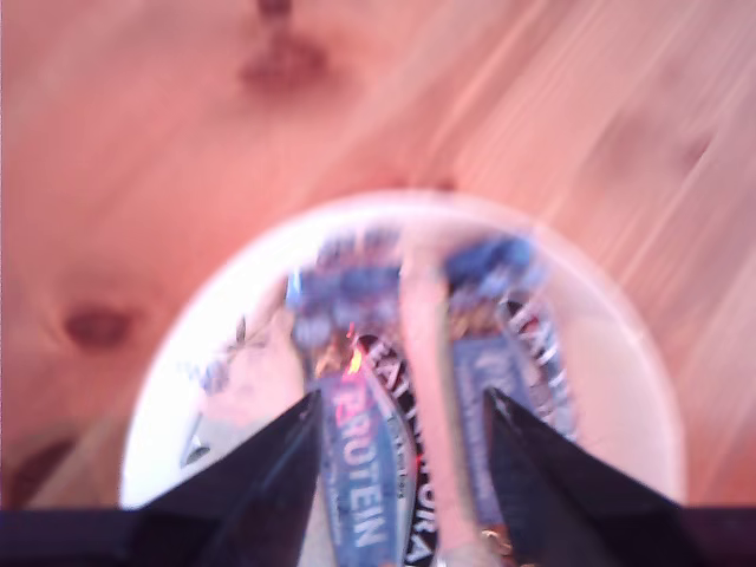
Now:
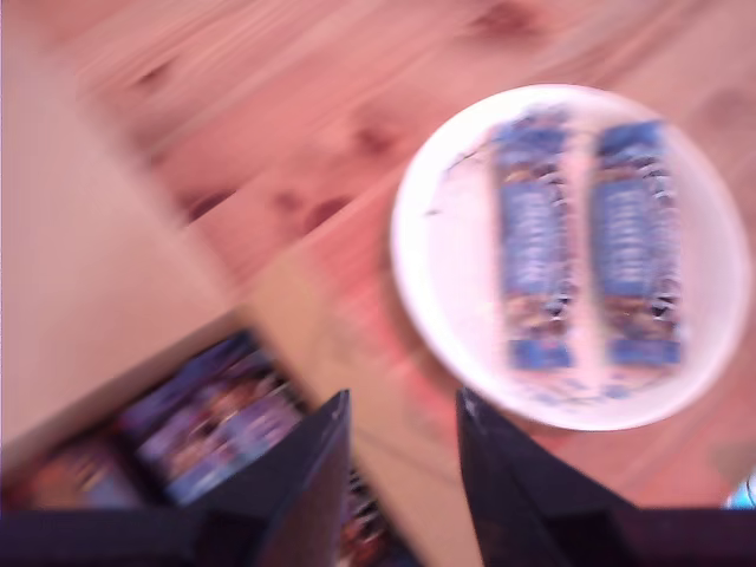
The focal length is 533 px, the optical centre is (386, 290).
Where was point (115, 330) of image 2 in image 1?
out of view
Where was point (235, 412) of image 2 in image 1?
out of view
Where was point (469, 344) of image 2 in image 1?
out of view
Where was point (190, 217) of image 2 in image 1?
out of view
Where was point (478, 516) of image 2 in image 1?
on the gripper
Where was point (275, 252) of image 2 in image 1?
out of view
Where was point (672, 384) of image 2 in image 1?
out of view
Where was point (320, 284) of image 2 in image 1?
out of view
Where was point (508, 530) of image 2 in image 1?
on the gripper
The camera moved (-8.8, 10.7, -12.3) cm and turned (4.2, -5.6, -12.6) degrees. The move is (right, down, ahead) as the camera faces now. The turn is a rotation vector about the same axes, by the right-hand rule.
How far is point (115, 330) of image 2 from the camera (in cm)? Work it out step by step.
Same point in image 1: out of view, so can't triangulate
Depth: about 20.4 cm
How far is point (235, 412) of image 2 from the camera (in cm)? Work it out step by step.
Same point in image 1: out of view, so can't triangulate
Depth: about 24.8 cm
